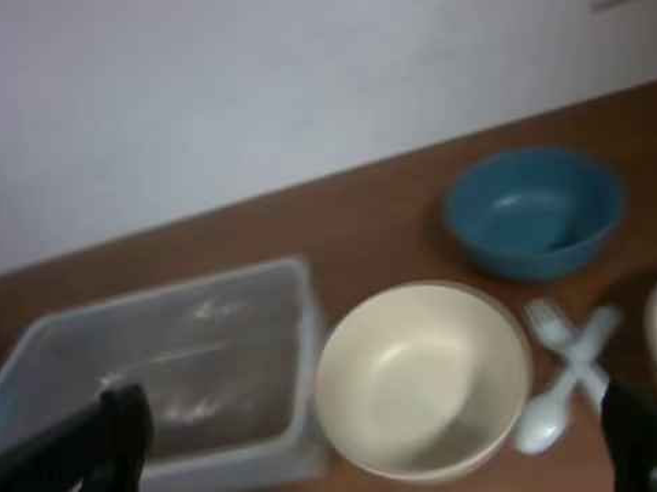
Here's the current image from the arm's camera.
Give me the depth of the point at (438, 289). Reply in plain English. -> Along the camera's viewing axis, the point at (438, 289) is 0.404 m out.
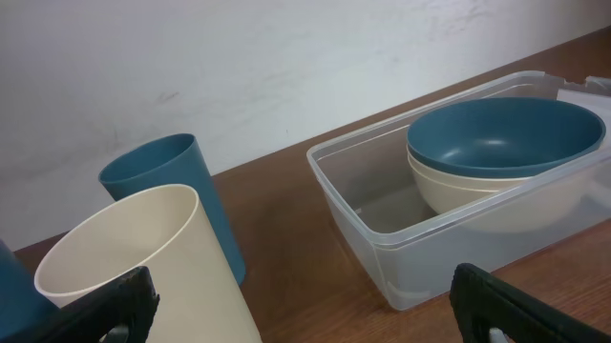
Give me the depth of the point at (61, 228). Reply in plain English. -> Along the camera's viewing axis, the point at (61, 228) is 0.596 m out.
